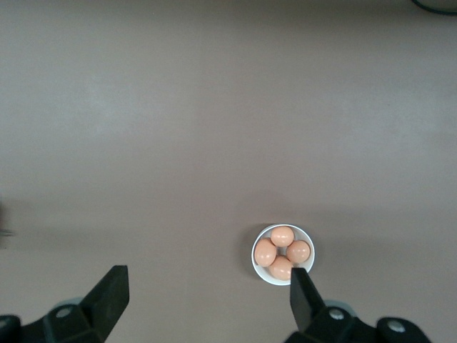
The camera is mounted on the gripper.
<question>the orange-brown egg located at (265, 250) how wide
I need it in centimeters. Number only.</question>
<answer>4.0</answer>
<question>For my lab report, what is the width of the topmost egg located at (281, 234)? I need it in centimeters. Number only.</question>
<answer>4.4</answer>
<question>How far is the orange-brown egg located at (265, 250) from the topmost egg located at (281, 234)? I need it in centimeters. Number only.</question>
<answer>4.2</answer>
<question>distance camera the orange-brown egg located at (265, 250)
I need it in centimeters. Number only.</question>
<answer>51.4</answer>
